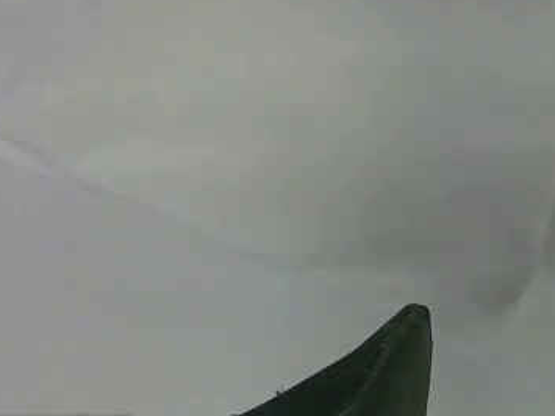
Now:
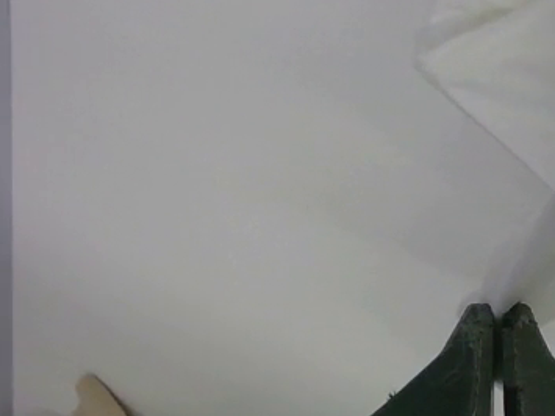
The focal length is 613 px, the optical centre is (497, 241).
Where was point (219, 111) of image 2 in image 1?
out of view
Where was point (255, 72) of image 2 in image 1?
out of view
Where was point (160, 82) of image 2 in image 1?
out of view
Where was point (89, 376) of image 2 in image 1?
out of view
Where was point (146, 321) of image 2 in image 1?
out of view
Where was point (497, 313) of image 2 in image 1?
on the gripper
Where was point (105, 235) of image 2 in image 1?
out of view
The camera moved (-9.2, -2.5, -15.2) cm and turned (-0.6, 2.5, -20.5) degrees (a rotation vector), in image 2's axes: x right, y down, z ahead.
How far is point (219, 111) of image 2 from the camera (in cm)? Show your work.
Match in image 1: out of view, so can't triangulate
Depth ≈ 38.4 cm
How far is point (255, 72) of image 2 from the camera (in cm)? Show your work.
Match in image 1: out of view, so can't triangulate
Depth ≈ 36.8 cm
